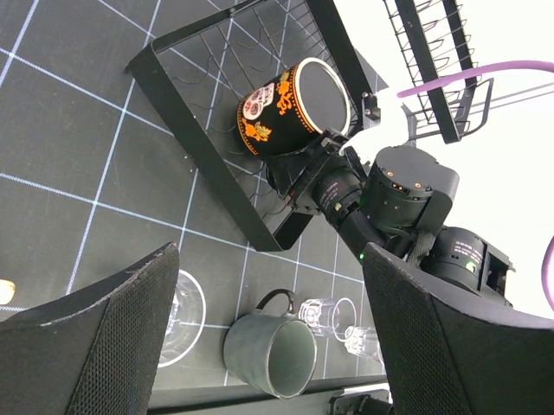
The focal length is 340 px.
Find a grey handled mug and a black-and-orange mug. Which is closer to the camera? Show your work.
Grey handled mug: at (275, 369), depth ≈ 44.3 cm
Black-and-orange mug: at (305, 101), depth ≈ 38.0 cm
Comparison: 38.0 < 44.3
Answer: black-and-orange mug
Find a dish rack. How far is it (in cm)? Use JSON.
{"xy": [428, 64], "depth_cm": 38.0}
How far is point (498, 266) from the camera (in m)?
0.302
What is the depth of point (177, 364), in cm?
38.9
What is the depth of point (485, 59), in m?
0.776
